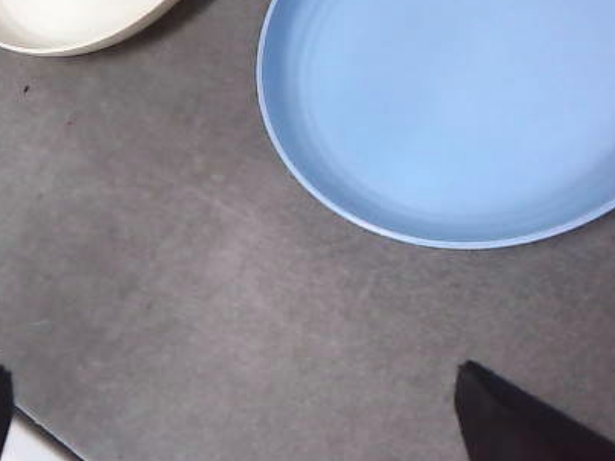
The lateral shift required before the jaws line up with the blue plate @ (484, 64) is 12.1 cm right.
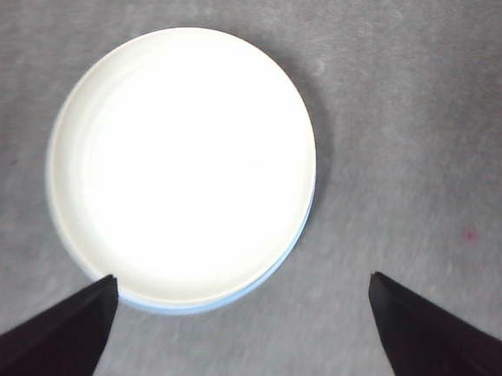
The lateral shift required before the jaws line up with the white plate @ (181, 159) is 5.2 cm left.
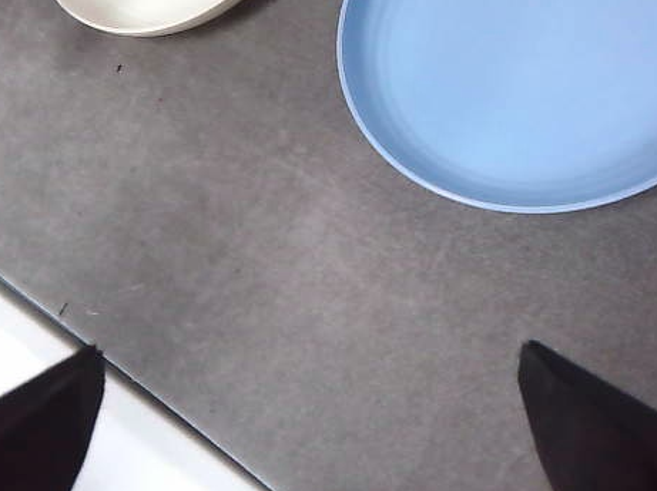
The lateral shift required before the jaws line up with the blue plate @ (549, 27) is 12.1 cm right.
